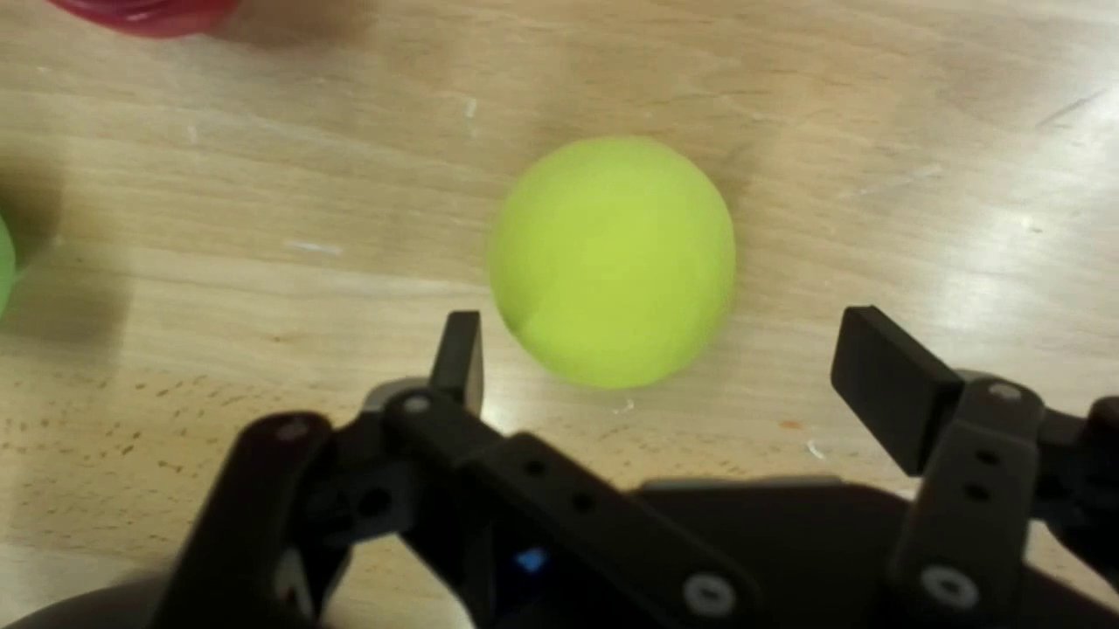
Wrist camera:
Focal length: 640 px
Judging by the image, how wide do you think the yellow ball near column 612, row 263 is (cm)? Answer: I'd put it at 6 cm.
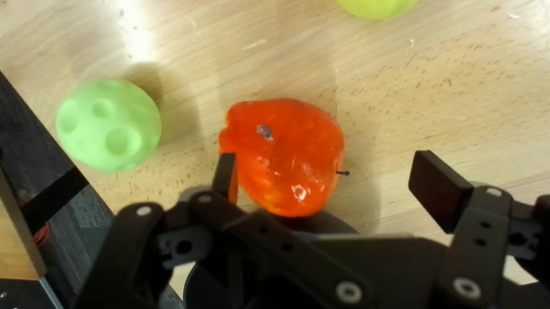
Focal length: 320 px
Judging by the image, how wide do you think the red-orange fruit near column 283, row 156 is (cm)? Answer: I'd put it at 8 cm.
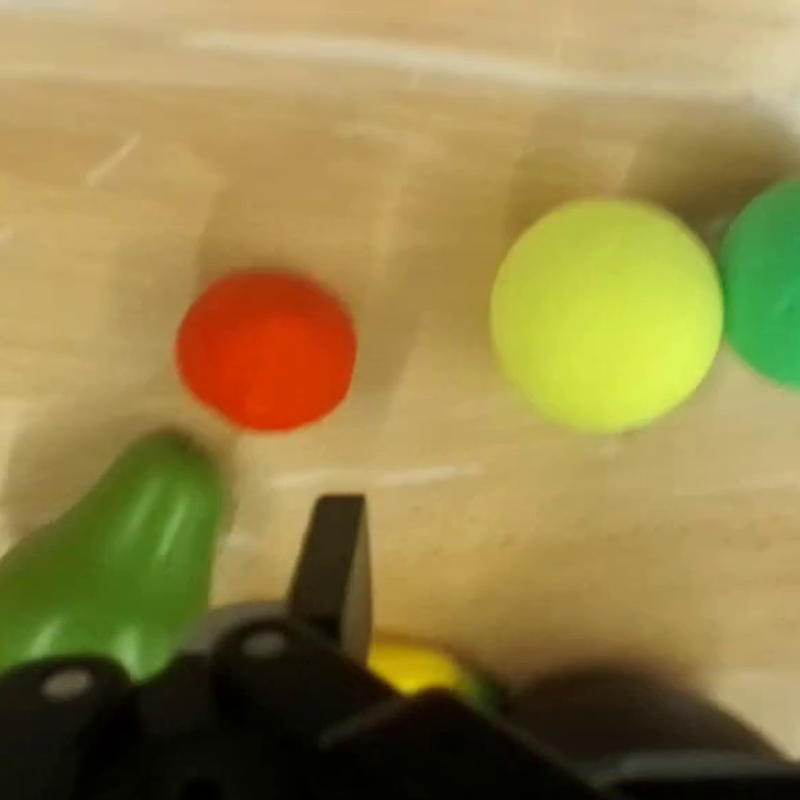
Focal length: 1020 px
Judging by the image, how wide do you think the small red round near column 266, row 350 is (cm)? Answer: I'd put it at 5 cm.
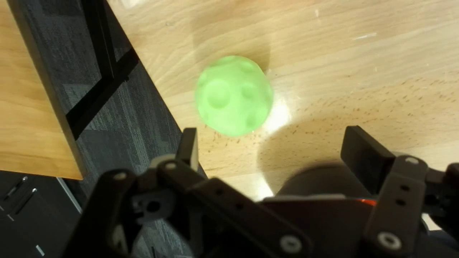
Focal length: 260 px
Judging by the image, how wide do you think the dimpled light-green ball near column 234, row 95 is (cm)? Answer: I'd put it at 6 cm.
